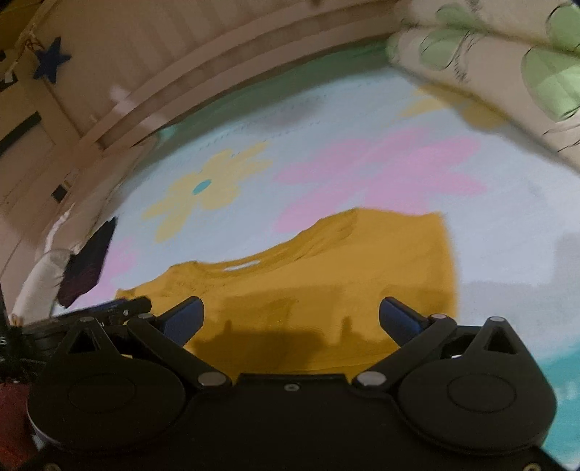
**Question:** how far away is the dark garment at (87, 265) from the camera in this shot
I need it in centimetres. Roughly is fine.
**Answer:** 53cm

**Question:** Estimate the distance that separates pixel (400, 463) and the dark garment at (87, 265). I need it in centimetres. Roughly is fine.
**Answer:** 72cm

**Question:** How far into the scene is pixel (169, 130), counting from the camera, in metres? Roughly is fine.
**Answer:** 0.95m

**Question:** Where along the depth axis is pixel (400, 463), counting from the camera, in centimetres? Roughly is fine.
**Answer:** 3cm

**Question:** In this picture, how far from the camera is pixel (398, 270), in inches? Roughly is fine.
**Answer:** 9in

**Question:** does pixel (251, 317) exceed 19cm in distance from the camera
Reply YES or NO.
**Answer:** YES

